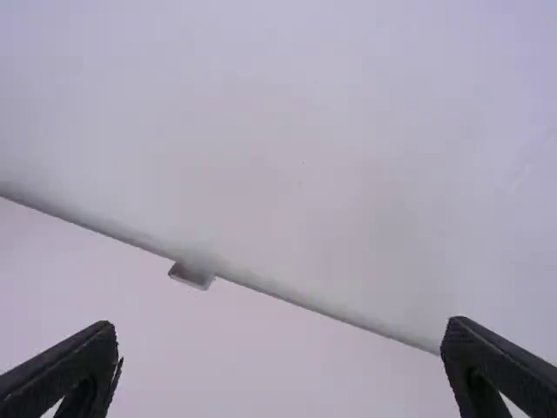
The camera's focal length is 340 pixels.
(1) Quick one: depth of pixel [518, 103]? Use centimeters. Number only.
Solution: 30.7
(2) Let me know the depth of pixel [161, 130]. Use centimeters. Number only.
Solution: 42.9
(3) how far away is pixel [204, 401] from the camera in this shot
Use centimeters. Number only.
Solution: 39.7
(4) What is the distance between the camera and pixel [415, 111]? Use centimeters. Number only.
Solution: 33.4
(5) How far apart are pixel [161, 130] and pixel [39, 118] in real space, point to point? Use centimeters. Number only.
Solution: 19.4
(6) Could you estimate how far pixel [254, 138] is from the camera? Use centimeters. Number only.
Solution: 39.9
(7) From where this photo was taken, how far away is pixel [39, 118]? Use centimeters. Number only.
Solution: 47.3
